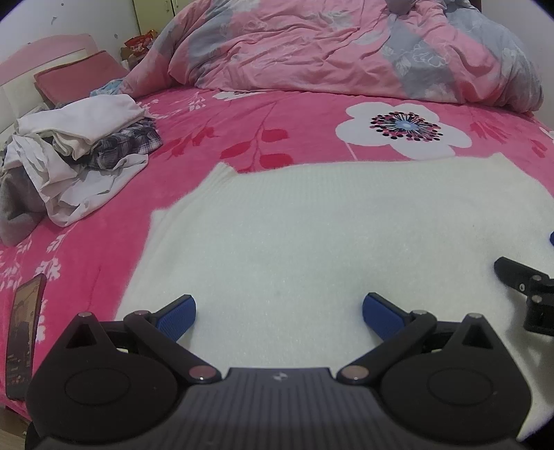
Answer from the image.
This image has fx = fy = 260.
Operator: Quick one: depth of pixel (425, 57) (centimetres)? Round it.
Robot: 41
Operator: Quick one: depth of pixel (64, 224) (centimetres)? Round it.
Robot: 30
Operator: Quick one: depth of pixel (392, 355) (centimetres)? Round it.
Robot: 7
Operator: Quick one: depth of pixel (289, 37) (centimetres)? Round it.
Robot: 58
